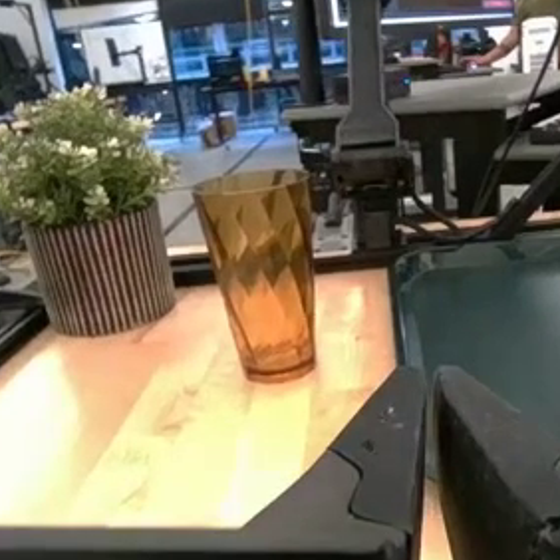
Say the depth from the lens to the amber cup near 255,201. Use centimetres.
~46cm.
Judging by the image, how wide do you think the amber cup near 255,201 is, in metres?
~0.07m.
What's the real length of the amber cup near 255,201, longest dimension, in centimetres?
~16cm.
